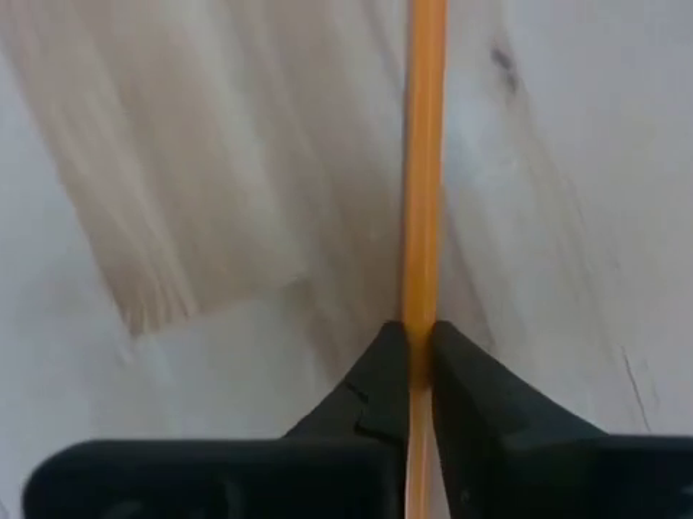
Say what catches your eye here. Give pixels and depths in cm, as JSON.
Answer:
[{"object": "orange pencil", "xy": [423, 290], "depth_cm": 10.3}]

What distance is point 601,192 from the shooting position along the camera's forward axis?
4.13 inches

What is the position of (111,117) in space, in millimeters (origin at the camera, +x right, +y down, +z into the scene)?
(-50, -30, 102)

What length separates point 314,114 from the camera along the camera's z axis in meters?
0.103

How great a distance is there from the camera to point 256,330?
0.355ft

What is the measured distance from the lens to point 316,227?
0.106m

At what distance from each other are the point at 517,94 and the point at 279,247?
0.206 feet

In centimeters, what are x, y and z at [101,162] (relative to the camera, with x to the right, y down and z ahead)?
(-5.3, -2.1, 10.4)

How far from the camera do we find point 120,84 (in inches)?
4.00

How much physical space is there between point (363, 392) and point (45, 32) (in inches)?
3.88

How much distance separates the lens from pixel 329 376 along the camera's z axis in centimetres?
11.0

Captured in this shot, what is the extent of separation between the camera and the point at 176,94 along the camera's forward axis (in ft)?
0.335

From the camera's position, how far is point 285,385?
0.110 metres

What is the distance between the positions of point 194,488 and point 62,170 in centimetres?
9.1
